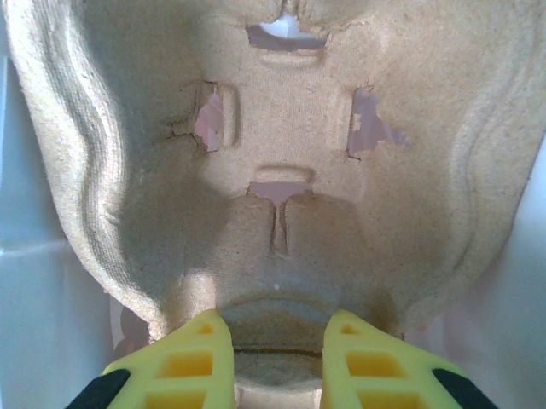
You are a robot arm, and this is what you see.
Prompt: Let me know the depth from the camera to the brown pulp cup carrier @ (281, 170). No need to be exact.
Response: 10 centimeters.

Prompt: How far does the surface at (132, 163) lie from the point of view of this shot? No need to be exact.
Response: 8 centimeters.

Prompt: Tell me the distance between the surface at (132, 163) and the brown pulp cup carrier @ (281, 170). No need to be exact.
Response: 4 centimeters.

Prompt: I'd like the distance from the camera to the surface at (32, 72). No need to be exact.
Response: 6 centimeters.

